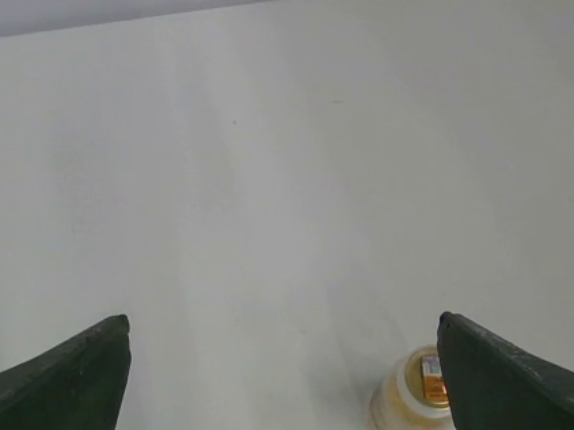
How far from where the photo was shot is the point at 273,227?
457 mm

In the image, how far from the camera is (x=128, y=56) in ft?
1.87

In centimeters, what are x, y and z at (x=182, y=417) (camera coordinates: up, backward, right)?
(-14.3, -36.4, -7.4)

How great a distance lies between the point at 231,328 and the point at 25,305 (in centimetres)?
16.3

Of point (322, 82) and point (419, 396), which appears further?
point (322, 82)

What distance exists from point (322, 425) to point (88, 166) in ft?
1.01

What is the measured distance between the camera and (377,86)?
558mm

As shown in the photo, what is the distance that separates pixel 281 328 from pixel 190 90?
0.892 ft

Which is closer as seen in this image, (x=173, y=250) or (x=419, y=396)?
(x=419, y=396)

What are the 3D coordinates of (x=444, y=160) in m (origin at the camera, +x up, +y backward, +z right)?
(0.050, -0.505, 0.148)

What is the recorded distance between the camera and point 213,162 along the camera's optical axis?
495 mm

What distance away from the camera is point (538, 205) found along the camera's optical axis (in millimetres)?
479

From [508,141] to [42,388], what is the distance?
0.51m

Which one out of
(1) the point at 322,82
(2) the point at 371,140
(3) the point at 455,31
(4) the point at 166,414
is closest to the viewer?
(4) the point at 166,414

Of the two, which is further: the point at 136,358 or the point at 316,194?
the point at 316,194

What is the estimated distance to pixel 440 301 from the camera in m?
0.42

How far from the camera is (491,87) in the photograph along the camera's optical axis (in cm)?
56.3

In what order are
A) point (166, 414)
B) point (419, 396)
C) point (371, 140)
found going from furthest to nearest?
point (371, 140) → point (166, 414) → point (419, 396)

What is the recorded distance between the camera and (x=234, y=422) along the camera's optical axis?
0.36 meters

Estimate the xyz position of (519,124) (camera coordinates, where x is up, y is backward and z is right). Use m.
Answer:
(0.090, -0.535, 0.231)

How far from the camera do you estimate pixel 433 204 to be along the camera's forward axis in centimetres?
47.6

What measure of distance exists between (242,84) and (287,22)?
0.356 feet

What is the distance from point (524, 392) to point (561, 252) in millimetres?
409
